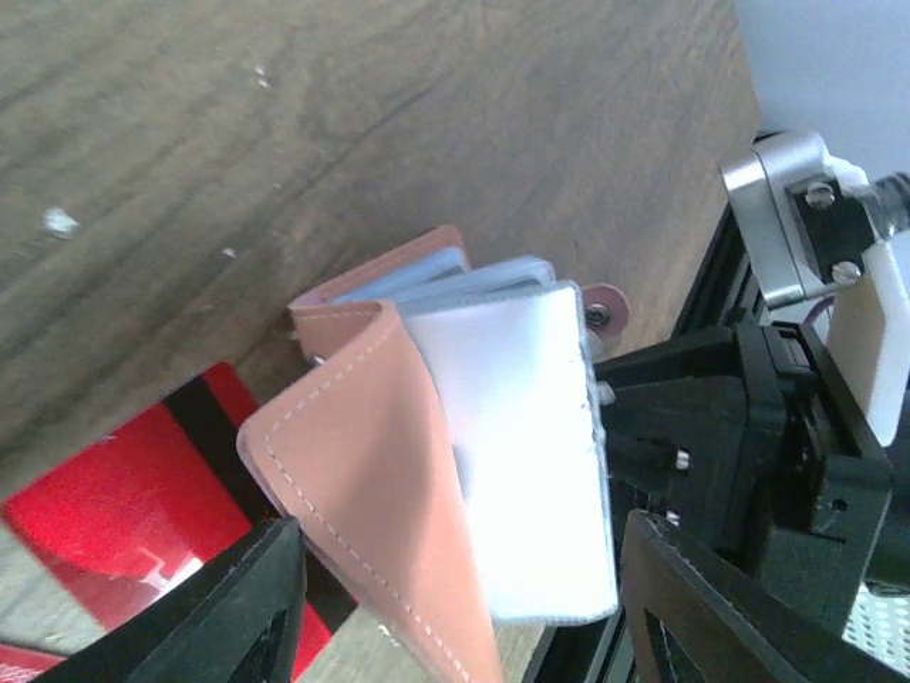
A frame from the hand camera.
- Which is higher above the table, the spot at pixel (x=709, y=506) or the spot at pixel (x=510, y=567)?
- the spot at pixel (x=709, y=506)
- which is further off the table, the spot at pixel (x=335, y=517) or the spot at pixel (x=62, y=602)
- the spot at pixel (x=335, y=517)
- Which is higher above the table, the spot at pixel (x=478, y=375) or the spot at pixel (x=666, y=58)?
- the spot at pixel (x=478, y=375)
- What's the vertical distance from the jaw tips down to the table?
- 73 mm
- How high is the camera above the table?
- 139 mm
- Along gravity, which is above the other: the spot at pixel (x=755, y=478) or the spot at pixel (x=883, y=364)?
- the spot at pixel (x=883, y=364)
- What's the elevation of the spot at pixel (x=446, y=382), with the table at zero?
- 50 mm
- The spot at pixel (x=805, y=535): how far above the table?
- 108 mm
